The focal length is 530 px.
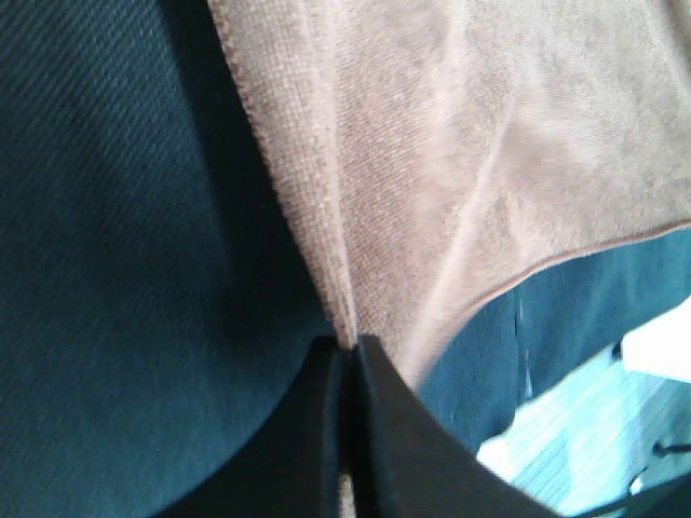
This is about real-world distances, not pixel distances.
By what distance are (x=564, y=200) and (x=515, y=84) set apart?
0.211 feet

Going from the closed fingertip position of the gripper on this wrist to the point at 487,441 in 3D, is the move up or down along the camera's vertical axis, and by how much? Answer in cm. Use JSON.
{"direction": "down", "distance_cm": 6.1}

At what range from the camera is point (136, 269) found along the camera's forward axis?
0.135 meters

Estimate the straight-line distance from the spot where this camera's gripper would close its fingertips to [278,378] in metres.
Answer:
0.050

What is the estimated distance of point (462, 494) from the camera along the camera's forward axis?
0.206ft

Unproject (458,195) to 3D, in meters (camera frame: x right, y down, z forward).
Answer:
(0.044, -0.015, 0.205)

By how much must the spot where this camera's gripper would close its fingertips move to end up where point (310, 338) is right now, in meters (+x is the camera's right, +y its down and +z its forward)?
(-0.011, 0.001, 0.050)

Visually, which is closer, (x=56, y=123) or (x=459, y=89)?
(x=56, y=123)

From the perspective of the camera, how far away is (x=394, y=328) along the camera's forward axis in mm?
186

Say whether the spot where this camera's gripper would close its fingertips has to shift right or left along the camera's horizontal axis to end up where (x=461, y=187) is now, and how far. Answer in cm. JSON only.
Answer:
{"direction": "right", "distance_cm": 4.6}

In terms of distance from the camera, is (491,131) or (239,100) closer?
(239,100)

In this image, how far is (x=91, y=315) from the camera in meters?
0.129

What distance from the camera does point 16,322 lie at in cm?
11.9

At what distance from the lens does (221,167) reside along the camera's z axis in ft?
0.484

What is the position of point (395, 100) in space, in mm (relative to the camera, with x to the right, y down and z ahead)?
(18, -46, 183)

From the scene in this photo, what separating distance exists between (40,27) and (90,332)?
0.070 meters

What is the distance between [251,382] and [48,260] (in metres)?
0.066

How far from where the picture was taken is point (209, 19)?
5.61 inches

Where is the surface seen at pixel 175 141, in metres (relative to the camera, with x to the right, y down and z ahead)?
(-0.044, -0.024, 0.139)

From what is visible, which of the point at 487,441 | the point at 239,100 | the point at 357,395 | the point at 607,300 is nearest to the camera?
the point at 357,395

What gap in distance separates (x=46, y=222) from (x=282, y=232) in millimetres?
63

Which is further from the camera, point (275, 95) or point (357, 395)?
point (275, 95)

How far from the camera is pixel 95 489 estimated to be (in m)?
0.132

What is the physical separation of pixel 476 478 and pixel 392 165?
12.8cm

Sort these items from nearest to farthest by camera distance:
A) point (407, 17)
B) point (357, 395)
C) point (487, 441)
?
point (357, 395), point (407, 17), point (487, 441)

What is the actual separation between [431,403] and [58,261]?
0.147 metres

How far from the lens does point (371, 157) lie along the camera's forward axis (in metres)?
0.179
